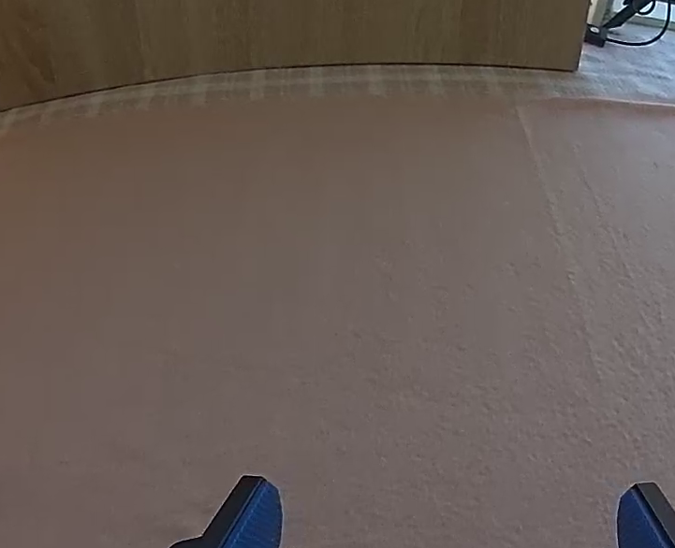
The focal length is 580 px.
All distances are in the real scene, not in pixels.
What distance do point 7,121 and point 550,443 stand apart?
1.701ft

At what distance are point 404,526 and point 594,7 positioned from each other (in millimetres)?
535

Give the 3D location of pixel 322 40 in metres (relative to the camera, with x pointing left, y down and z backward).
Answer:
(0.019, -0.195, -0.455)

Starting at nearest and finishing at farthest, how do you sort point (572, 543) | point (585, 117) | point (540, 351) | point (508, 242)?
point (572, 543)
point (540, 351)
point (508, 242)
point (585, 117)

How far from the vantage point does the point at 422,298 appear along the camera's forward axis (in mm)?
310

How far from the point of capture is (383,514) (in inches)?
9.30

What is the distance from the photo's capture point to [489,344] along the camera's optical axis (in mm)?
289

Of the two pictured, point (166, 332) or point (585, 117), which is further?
point (585, 117)

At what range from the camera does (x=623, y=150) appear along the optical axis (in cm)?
39.1

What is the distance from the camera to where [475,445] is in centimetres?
25.4

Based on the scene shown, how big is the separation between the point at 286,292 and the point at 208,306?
44 millimetres

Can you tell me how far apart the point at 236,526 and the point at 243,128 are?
0.363 m

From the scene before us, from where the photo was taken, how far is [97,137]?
0.429m

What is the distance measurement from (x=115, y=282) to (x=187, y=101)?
18.8cm

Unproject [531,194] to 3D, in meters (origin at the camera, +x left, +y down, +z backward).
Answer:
(-0.125, -0.053, -0.360)

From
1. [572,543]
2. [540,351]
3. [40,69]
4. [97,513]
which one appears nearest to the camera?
[572,543]

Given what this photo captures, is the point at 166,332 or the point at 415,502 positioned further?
the point at 166,332

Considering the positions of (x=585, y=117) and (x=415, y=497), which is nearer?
(x=415, y=497)

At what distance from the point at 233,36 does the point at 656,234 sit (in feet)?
1.190

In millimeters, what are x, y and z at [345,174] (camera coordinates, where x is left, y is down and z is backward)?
(-4, -66, -378)

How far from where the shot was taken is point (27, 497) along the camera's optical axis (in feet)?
0.810

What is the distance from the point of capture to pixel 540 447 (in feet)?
0.821

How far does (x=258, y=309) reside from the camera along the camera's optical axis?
1.021 ft
